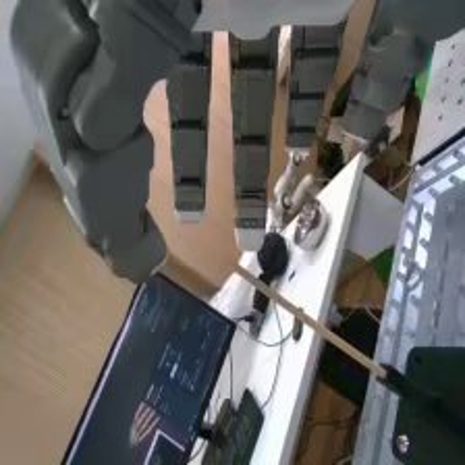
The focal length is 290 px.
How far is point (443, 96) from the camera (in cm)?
36.8
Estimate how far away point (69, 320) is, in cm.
238.6
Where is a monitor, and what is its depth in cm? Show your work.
Location: (148, 401)
Edges: (103, 365), (204, 409)
Apparent size = √((204 - 103)² + (409 - 365)²) = 110 px
Actual size ≈ 32.2 cm
Distance = focal length · actual size / apparent size = 290 · 32.2 / 110 = 84.9 cm
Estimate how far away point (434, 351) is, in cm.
21.9
